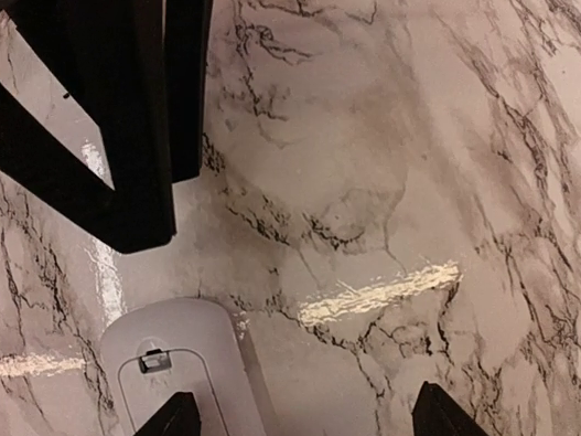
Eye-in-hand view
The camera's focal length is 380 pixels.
Input: What's the depth of pixel column 126, row 400 in this frame, in cm?
Output: 9.7 centimetres
Input: How far does pixel column 440, row 218 lie from the point of view of this shot, in cm?
Output: 13.5 centimetres
Input: How far is pixel column 357, row 14 from me, looking through this camera, in cm?
Output: 15.4 centimetres
